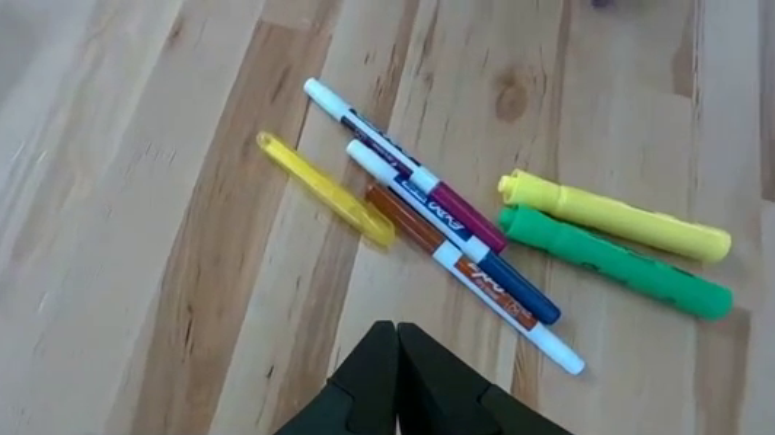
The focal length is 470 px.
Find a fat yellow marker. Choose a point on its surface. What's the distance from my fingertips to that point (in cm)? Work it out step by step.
Where the fingertips would meet: at (402, 349), depth ≈ 11.0 cm
Fat yellow marker: at (657, 230), depth ≈ 24.2 cm
Forward = object depth - fingertip depth = 24.2 - 11.0 = 13.2 cm
Right of the fingertips ≈ 14.4 cm
Down from the fingertips ≈ -3.8 cm
Total distance = √(forward² + right² + down²) = √(13.2² + 14.4² + (-3.8)²) = 19.9 cm
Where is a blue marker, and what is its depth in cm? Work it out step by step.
Pixel: (493, 264)
Edges: (350, 142), (555, 319)
Apparent size = √((555 - 350)² + (319 - 142)²) = 271 px
Real size ≈ 13.6 cm
Depth = focal length · real size / apparent size = 470 · 13.6 / 271 = 23.6 cm
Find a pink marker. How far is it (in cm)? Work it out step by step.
Pixel: (440, 194)
Edges: (307, 81), (503, 248)
Apparent size = √((503 - 307)² + (248 - 81)²) = 257 px
Real size ≈ 13.7 cm
Depth = focal length · real size / apparent size = 470 · 13.7 / 257 = 25.1 cm
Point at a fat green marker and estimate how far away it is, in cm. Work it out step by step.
Pixel: (651, 277)
Edges: (500, 216), (729, 309)
Apparent size = √((729 - 500)² + (309 - 216)²) = 247 px
Real size ≈ 12.4 cm
Depth = focal length · real size / apparent size = 470 · 12.4 / 247 = 23.6 cm
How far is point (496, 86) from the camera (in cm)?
27.5
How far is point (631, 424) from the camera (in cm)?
22.8
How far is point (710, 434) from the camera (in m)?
0.23
